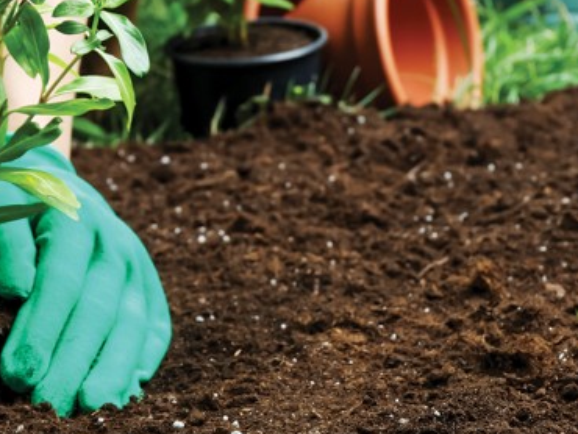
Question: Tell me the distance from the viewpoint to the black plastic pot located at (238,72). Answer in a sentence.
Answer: The camera sees the black plastic pot located at (238,72) at a depth of 1.64 meters.

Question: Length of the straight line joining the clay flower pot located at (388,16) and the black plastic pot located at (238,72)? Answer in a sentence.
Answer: distance from the clay flower pot located at (388,16) to the black plastic pot located at (238,72) is roughly 0.21 meters

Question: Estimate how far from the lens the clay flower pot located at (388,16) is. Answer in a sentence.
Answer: The depth of the clay flower pot located at (388,16) is 1.81 meters.

